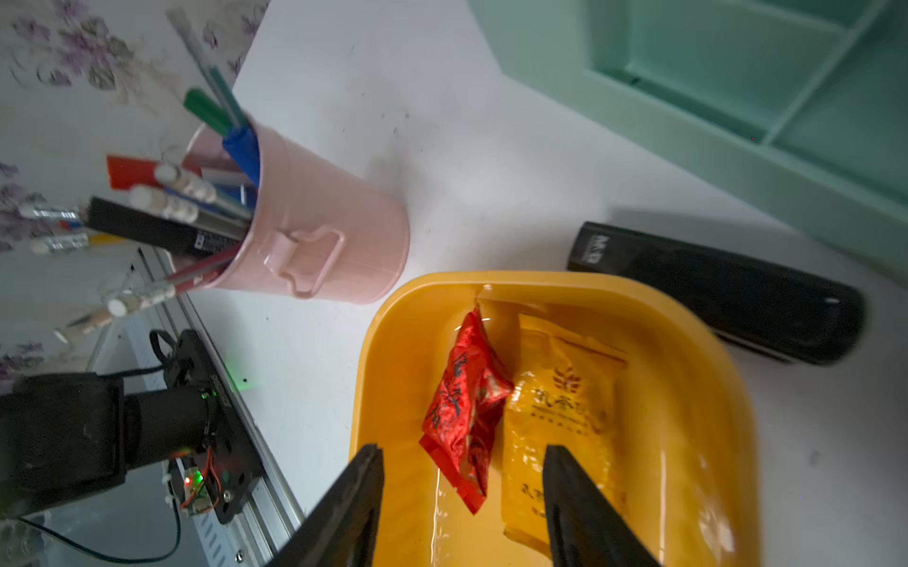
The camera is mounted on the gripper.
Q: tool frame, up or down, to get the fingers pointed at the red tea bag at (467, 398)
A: Down.
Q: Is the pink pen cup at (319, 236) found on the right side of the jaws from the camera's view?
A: No.
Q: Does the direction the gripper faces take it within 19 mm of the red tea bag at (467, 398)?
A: No.
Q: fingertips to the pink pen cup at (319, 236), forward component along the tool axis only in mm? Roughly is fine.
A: 100 mm.
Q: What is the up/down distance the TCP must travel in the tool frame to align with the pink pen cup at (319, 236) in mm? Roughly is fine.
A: 32 mm up.
